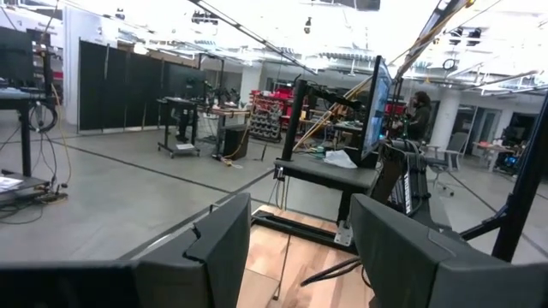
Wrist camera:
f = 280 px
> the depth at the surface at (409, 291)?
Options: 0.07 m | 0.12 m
0.07 m
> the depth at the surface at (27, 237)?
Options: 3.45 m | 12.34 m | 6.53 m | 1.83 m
1.83 m
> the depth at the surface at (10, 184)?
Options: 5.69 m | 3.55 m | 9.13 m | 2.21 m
2.21 m
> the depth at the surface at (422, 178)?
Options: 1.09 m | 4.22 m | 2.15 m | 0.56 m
0.56 m
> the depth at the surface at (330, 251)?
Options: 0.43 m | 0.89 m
0.89 m
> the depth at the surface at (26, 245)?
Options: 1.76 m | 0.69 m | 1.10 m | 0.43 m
1.76 m
